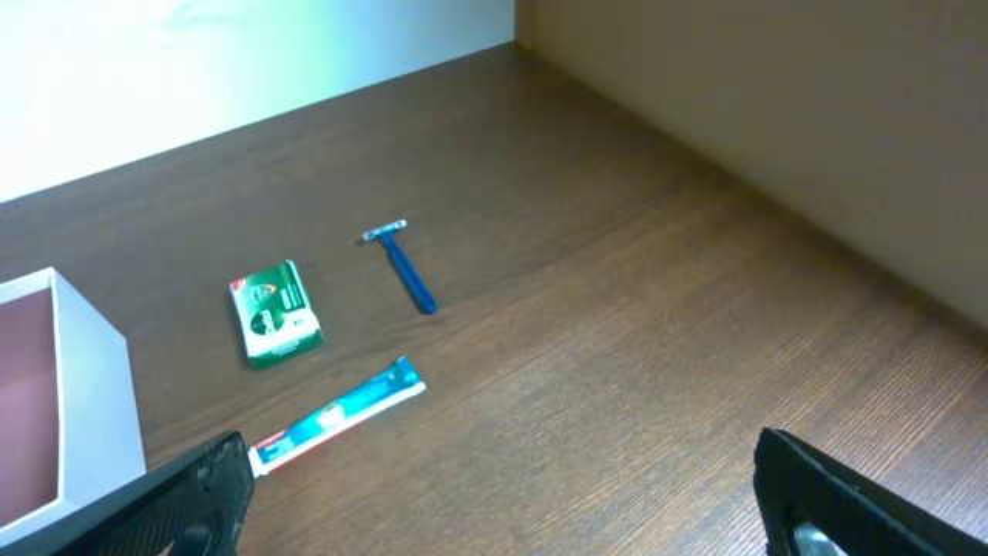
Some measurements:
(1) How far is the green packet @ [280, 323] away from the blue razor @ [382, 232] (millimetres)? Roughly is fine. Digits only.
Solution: 141
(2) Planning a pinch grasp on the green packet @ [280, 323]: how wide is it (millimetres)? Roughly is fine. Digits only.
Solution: 56
